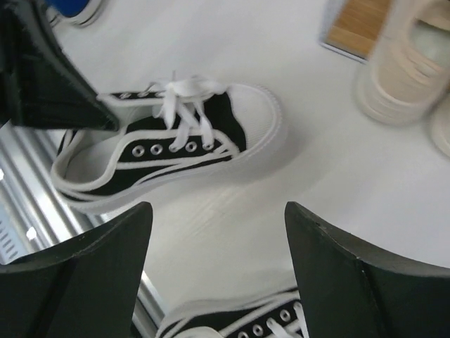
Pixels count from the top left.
### If the goal is to move the gripper toward the shoe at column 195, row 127, is the correct sideways direction left or right?
[A] left
[B] right
[A]

### Tell me: left or right, which way does the black sneaker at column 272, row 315 have to move in this photo to be in line with the gripper?
[A] right
[B] left
[B]

### Is the shoe down or up from the black sneaker, going by the image?
[A] up
[B] down
[A]

